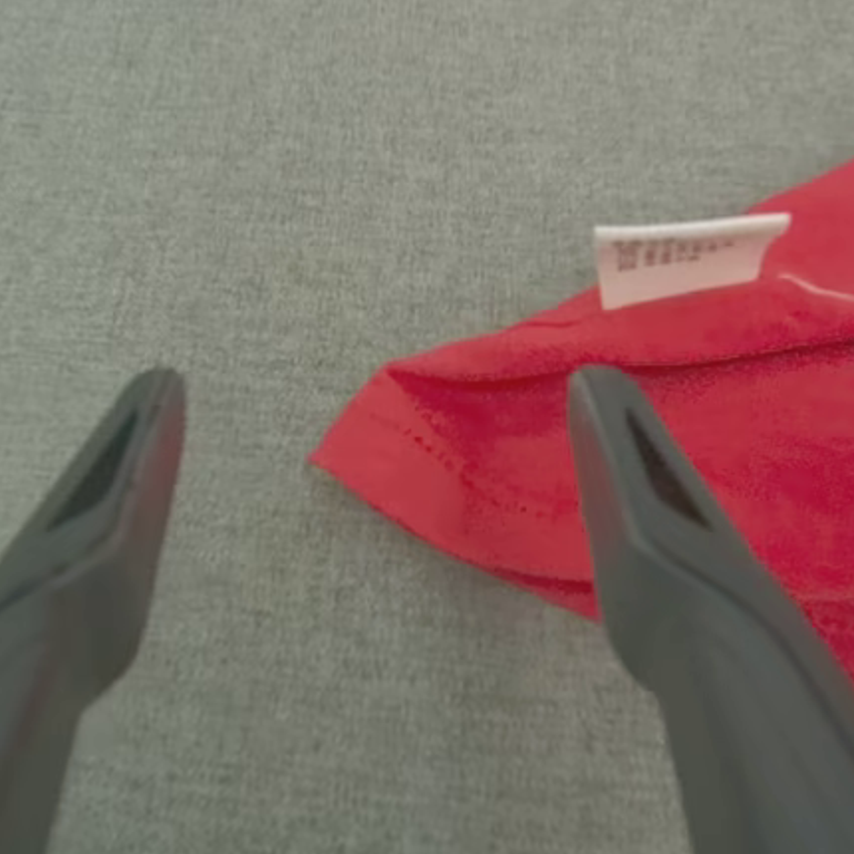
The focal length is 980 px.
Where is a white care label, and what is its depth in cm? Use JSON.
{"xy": [672, 259], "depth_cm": 15.0}
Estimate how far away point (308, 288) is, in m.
0.18
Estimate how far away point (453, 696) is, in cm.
14.2
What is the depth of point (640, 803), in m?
0.13
